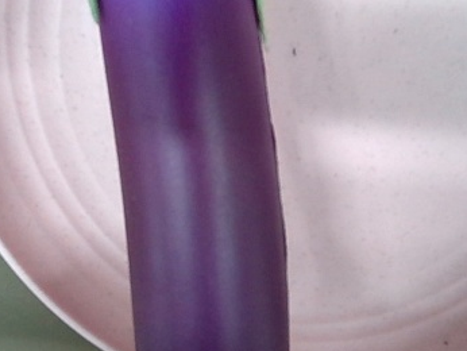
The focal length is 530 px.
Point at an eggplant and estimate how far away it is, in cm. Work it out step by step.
Pixel: (196, 203)
Opposite edges: (126, 219), (281, 210)
Size in pixels = sqrt((281 - 126)^2 + (219 - 210)^2) = 155 px
True size ≈ 3.5 cm
Distance = focal length * true size / size in pixels = 530 * 3.5 / 155 = 12.0 cm
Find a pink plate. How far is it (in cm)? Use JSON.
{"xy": [459, 162], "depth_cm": 14.9}
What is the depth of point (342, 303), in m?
0.17
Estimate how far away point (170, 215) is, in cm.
11.1
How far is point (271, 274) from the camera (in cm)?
12.0
